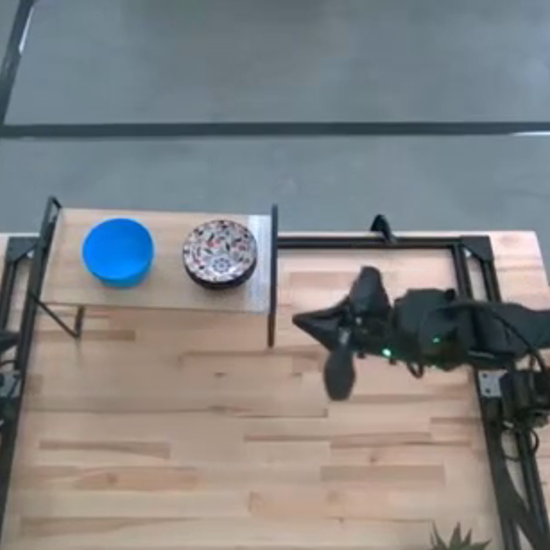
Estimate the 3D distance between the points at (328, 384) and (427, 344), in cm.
12.6
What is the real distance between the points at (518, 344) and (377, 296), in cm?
16.9
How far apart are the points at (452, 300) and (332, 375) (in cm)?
16.0
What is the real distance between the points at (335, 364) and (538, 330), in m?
0.239
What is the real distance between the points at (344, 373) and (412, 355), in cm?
9.1
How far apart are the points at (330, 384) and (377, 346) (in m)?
0.078
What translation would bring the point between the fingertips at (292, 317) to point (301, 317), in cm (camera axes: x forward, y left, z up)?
-1.3, -1.1, 0.0
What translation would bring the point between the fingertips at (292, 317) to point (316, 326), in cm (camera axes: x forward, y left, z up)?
-3.3, -2.7, -1.2
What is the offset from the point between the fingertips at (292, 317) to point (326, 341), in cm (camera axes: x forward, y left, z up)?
-2.2, -4.3, -3.1
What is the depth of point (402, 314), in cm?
71.2
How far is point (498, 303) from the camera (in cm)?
68.1
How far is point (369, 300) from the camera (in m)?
0.666
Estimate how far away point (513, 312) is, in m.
0.675
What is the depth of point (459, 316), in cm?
61.1
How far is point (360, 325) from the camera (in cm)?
66.9
